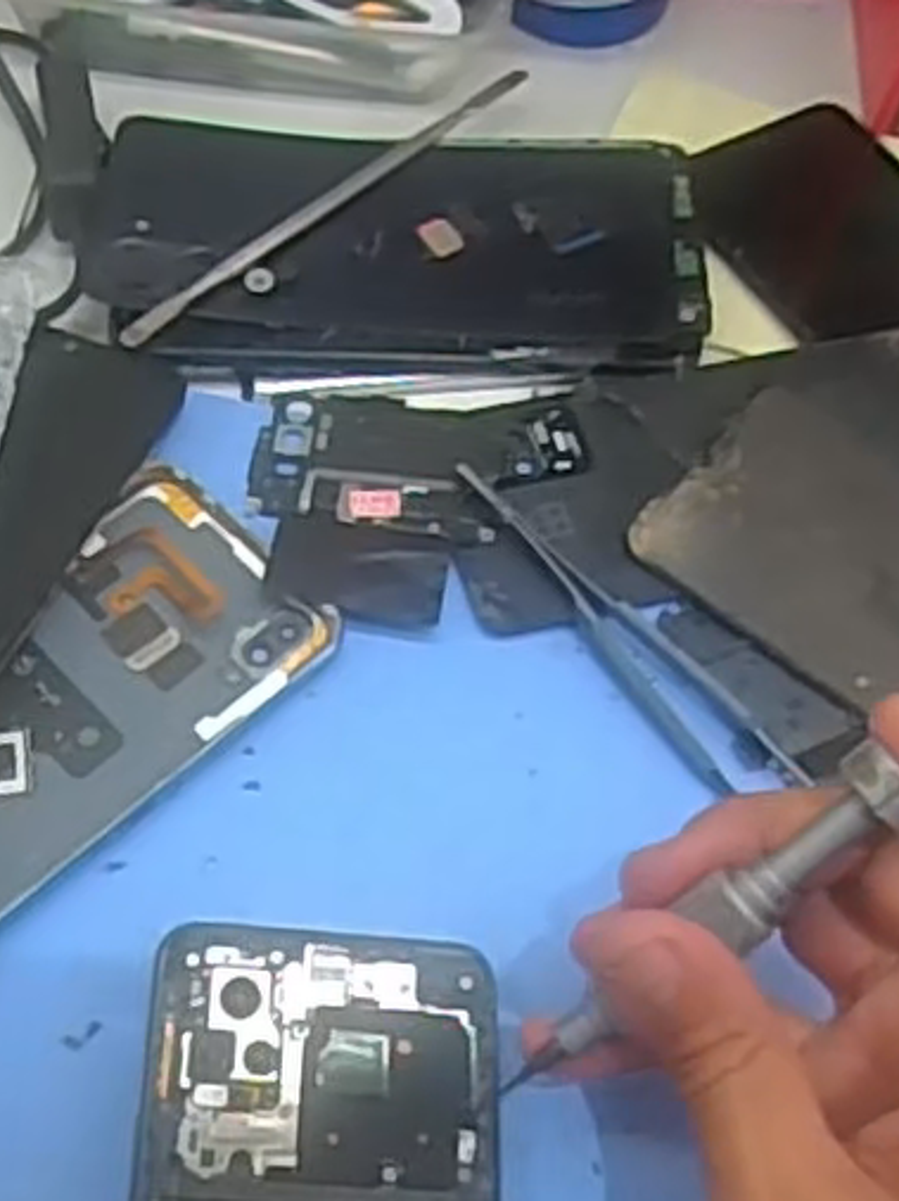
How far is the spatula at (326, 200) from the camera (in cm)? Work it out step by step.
Endpoints: (119, 346), (521, 69)
Actual span ≈ 14.2 cm
Span in the image = sqrt((521 - 119)^2 + (346 - 69)^2) = 488 px
Focal length ≈ 1480 px
Distance = focal length * actual span / span in the image = 1480 * 14.2 / 488 = 43.1 cm
